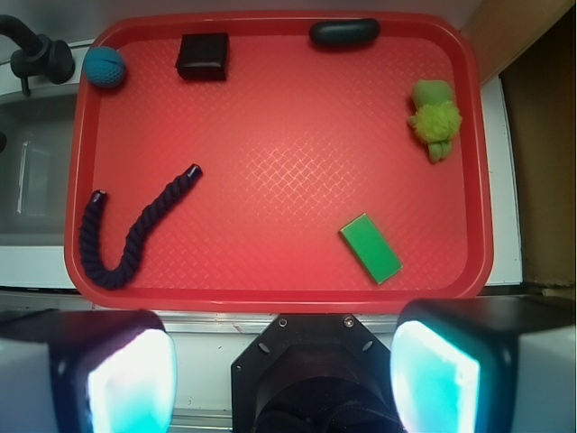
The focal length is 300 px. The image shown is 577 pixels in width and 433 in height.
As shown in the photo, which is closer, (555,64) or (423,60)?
(555,64)

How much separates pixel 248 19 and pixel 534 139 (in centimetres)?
31.5

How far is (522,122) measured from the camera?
0.937 feet

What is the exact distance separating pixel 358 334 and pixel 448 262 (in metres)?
0.12

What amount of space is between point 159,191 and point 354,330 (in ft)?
0.75

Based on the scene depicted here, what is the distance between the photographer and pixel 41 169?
32.2cm

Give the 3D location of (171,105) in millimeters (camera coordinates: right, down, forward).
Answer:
(-107, -120, 307)

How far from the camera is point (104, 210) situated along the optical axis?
0.981 feet

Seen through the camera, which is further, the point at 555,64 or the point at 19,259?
the point at 19,259

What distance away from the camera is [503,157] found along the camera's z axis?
0.29 meters

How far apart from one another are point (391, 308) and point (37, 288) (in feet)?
1.19

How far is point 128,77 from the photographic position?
12.29 inches

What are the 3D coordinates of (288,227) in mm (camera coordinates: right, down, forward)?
(13, 7, 291)

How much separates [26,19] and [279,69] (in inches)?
11.23

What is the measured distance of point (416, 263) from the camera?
0.28 metres

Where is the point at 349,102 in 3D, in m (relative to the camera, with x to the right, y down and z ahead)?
(0.077, -0.121, 0.300)

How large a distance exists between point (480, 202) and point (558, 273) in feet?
0.32

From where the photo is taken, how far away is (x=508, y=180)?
0.955 ft

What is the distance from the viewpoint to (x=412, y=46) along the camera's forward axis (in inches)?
11.99

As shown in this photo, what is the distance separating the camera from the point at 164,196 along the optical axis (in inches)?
11.17
